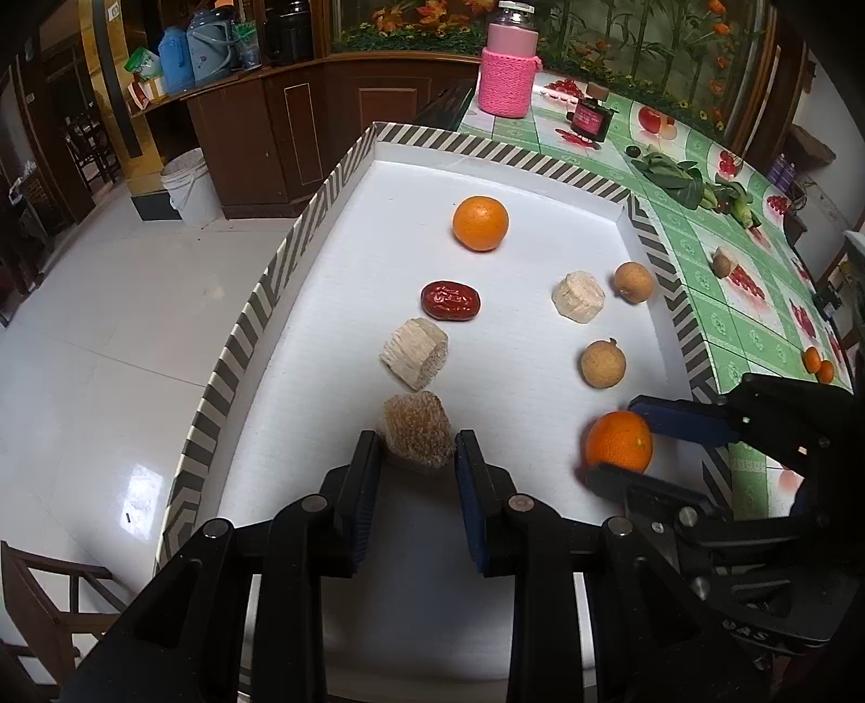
How long is the red date at (443, 298) physically (mm)? -> 29
What's the red date at (443, 298)'s width (mm)? -> 19
